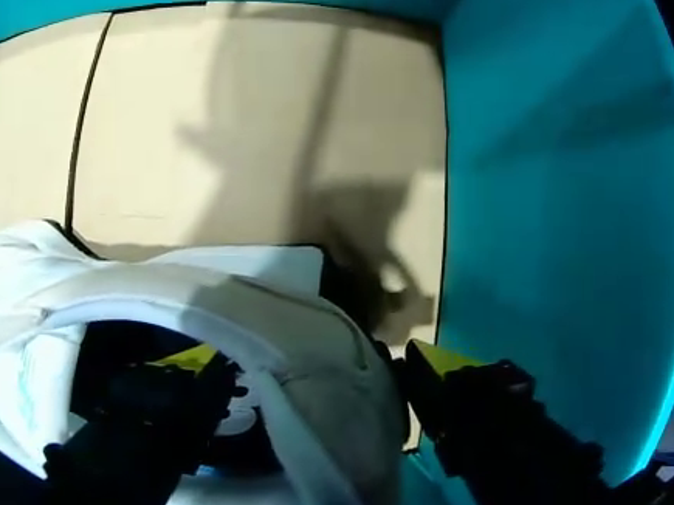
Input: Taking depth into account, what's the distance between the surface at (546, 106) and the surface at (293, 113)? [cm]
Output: Looks like 11.8cm.
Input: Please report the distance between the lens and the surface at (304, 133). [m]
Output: I'd say 0.157m.
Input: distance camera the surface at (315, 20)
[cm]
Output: About 15.3cm from the camera.
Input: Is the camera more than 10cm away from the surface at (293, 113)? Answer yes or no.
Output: yes
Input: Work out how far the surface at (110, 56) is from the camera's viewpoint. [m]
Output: Looks like 0.136m.
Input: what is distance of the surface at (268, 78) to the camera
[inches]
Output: 6.0in.
